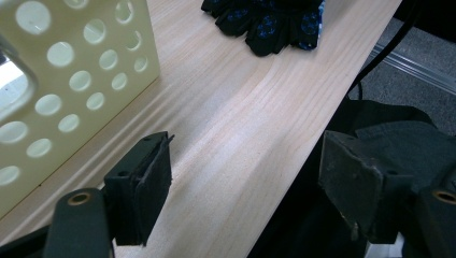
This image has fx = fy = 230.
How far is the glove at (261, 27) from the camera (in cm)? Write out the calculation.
Actual size ≈ 7.0 cm
Edge pixels: (219, 27), (321, 27)
Apparent size = 321 - 219 = 102 px
Distance from the camera = focal length * actual size / apparent size = 230 * 7.0 / 102 = 15.8 cm
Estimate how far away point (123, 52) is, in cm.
10.7
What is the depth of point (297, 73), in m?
0.16
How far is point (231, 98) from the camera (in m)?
0.14
